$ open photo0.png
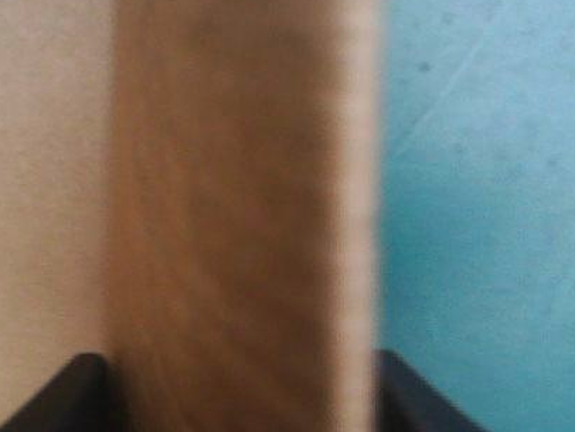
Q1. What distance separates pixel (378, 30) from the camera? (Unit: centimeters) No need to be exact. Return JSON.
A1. {"estimate_cm": 14}

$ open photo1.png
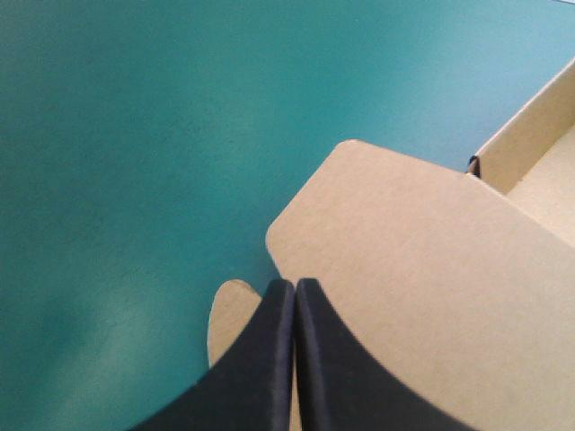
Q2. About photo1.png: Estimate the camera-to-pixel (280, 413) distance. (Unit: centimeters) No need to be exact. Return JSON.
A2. {"estimate_cm": 6}

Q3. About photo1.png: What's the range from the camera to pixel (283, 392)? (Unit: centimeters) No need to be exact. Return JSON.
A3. {"estimate_cm": 7}

